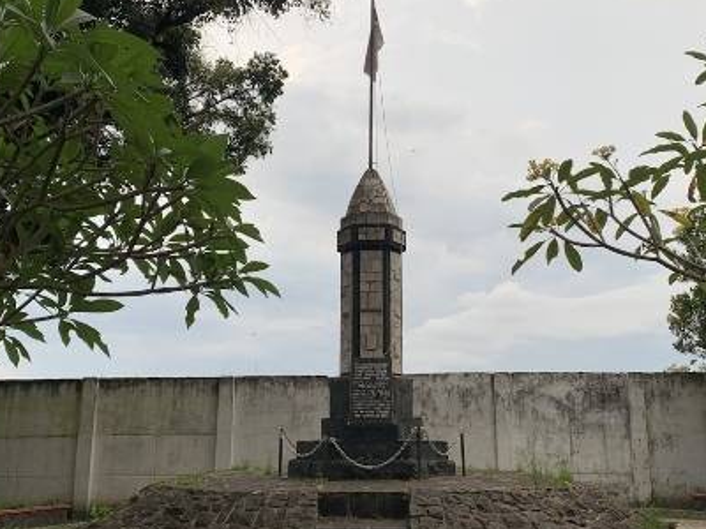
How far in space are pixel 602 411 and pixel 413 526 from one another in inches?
367

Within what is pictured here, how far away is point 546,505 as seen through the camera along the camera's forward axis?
9.23 meters

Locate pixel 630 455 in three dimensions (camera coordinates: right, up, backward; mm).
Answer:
(5981, -4116, -16463)

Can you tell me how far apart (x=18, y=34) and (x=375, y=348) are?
34.3 ft

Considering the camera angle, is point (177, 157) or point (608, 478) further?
point (608, 478)

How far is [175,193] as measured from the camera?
3047 millimetres

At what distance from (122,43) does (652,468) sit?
1651 centimetres

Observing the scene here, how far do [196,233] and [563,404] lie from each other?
1441 centimetres

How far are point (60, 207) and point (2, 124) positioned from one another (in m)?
0.47

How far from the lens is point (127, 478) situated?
16.9 meters

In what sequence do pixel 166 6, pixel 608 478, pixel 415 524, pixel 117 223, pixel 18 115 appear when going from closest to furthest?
1. pixel 18 115
2. pixel 117 223
3. pixel 415 524
4. pixel 166 6
5. pixel 608 478

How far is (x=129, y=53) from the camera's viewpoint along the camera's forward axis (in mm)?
2558

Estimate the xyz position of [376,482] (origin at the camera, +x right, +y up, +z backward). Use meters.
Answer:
(0.34, -3.11, -11.05)

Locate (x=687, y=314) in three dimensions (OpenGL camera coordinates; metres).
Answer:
(8.05, -1.21, -18.32)

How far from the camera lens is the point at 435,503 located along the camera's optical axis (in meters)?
9.14

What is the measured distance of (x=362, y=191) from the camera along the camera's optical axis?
1347cm

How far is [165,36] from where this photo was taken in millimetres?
13332

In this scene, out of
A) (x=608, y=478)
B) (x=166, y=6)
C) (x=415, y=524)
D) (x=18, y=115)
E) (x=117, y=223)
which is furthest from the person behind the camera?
(x=608, y=478)

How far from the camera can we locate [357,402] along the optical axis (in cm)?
1233

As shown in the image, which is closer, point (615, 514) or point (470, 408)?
point (615, 514)

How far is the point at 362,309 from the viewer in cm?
1278

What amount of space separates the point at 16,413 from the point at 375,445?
9560 millimetres

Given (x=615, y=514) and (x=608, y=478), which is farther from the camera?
(x=608, y=478)
